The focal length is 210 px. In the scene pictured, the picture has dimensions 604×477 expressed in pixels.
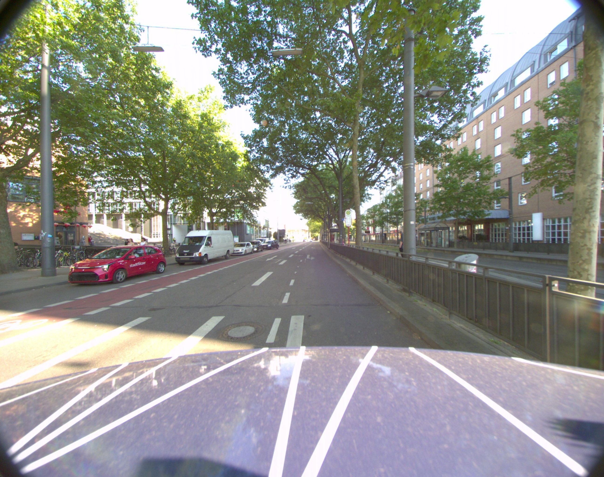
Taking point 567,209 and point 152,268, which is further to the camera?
point 567,209

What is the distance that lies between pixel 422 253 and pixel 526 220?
18.9 meters

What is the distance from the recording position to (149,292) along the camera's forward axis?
740 cm

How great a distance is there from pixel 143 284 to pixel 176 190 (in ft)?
53.1

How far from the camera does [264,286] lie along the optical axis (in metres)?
7.63

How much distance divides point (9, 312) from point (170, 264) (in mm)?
9737

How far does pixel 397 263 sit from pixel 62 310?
8807mm

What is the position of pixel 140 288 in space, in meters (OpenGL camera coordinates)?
(-6.06, -1.79, -7.92)

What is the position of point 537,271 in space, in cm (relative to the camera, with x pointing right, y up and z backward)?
(1153, -150, -1043)

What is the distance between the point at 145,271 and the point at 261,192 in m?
28.3

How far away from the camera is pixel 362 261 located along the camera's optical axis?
9.24m

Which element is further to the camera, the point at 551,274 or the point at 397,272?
the point at 551,274

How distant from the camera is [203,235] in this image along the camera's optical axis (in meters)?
15.4

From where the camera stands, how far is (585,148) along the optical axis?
84.7 inches

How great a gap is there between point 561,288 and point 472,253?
1243 cm

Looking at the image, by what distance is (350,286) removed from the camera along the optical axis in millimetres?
7379

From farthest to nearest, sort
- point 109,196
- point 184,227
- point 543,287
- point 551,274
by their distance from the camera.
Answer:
point 184,227 > point 109,196 > point 551,274 > point 543,287

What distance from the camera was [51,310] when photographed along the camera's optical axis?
18.5 ft

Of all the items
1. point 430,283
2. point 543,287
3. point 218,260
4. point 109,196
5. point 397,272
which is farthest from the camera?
point 109,196

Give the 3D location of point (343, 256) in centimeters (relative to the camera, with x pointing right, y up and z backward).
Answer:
(274, -105, -1444)

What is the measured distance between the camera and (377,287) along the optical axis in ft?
21.3

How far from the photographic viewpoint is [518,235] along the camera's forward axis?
30.1 m

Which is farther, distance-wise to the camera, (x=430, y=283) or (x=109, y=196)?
(x=109, y=196)
